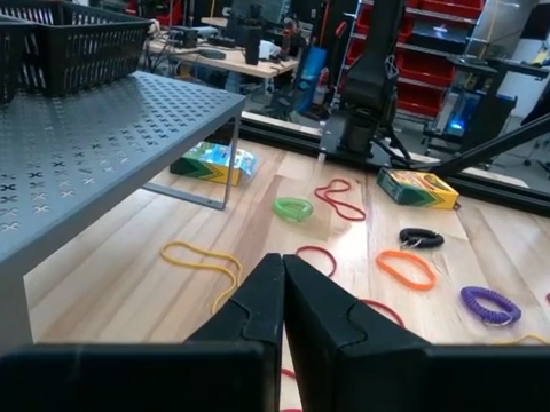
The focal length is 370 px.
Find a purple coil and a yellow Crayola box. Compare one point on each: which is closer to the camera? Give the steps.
Purple coil: at (471, 292), depth ≈ 38.0 cm
Yellow Crayola box: at (415, 188), depth ≈ 54.4 cm
Comparison: 38.0 < 54.4
Closer: purple coil
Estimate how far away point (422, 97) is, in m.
3.65
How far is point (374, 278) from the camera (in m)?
0.38
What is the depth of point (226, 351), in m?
0.04
